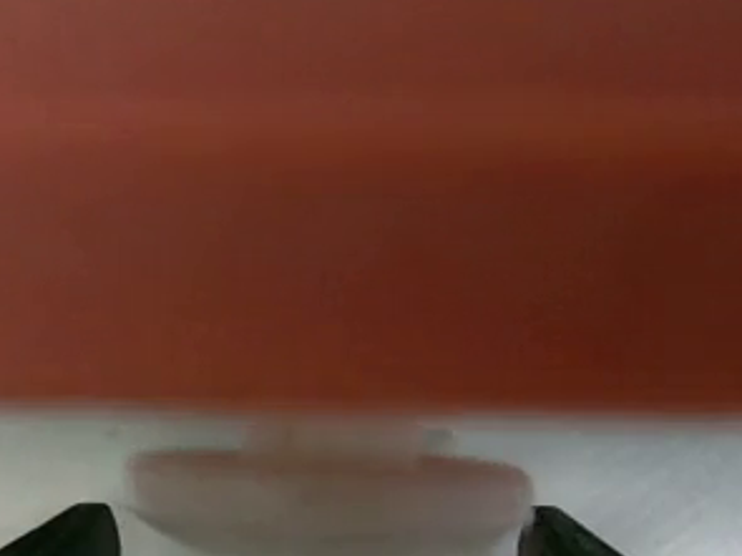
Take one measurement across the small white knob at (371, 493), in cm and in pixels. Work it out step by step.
Real size ≈ 6.8 cm
Opposite edges: (129, 502), (532, 488)
Size in pixels = √((532 - 129)² + (502 - 488)²) = 403 px
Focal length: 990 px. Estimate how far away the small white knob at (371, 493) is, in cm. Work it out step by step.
Distance from the camera = focal length × real size / size in pixels = 990 × 6.8 / 403 = 16.7 cm
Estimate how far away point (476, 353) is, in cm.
10.8
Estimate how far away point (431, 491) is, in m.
0.164
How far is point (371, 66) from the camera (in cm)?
16.4
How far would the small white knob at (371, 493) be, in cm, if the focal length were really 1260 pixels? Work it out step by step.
Distance from the camera = focal length × real size / size in pixels = 1260 × 6.8 / 403 = 21.3 cm
